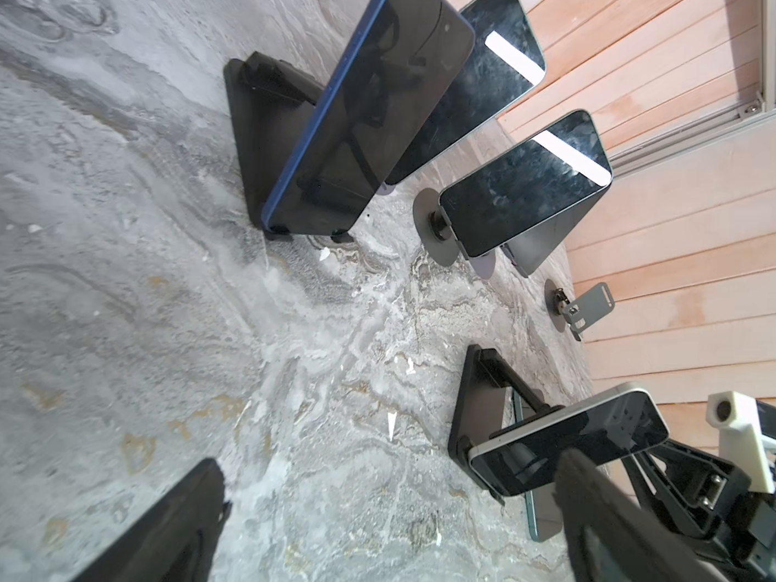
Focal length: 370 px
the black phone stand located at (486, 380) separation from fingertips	31.7 centimetres
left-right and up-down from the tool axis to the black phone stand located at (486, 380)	10.4 centimetres to the right, 18.9 centimetres down
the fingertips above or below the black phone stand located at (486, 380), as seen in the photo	below
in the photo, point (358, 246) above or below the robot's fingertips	above
